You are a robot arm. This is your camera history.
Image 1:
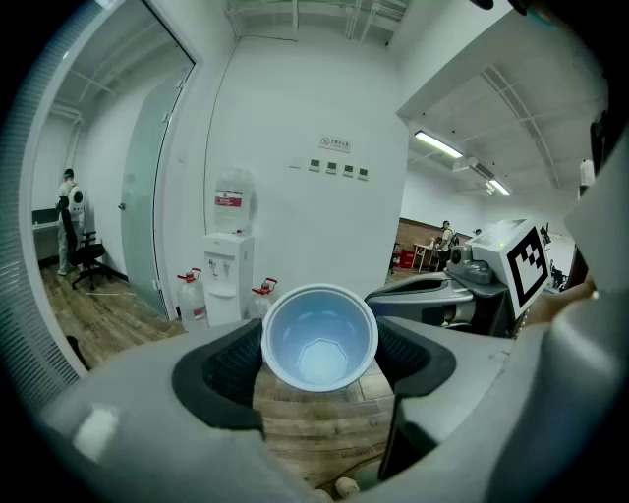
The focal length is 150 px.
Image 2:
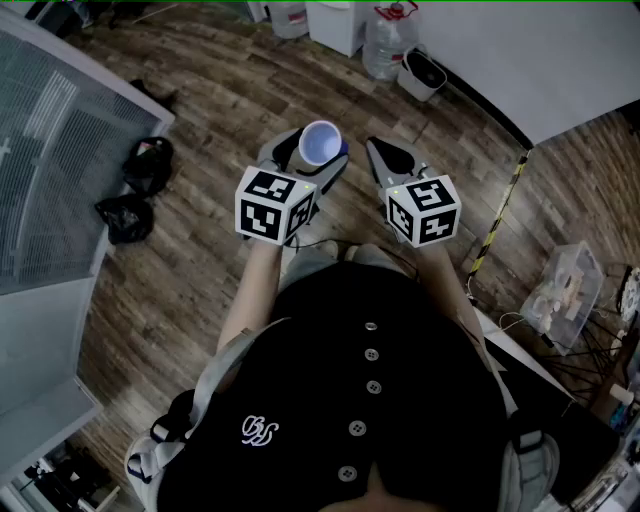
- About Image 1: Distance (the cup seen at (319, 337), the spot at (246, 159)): 133.6 cm
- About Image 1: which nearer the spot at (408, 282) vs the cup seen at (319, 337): the cup seen at (319, 337)
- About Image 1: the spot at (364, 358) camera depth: 7.2 cm
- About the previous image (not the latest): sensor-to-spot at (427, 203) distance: 363.4 cm
